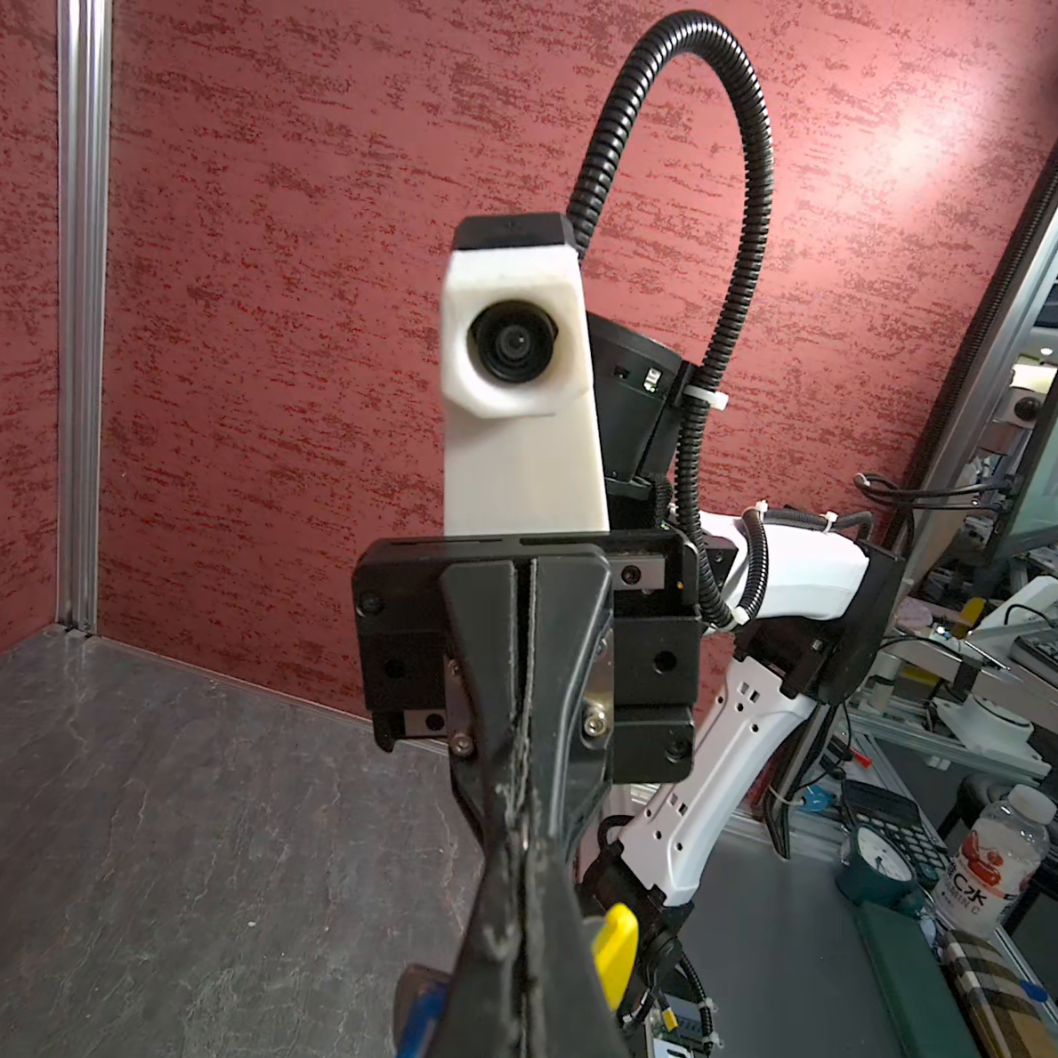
### What is the maximum extent of the bottle seen at <1006, 843>? Use m.
Approximately 0.178 m.

### depth of the bottle seen at <1006, 843>
Use m.
Approximately 0.684 m.

